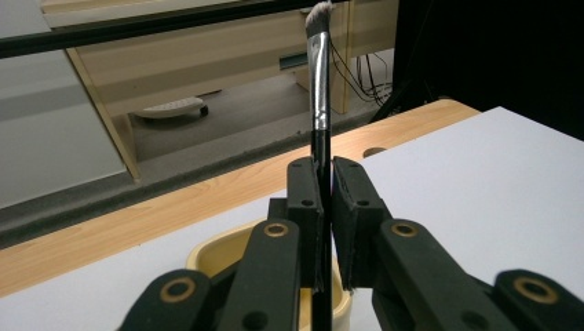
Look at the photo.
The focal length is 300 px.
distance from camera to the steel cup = not in this picture
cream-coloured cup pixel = (x=227, y=255)
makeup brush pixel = (x=318, y=88)
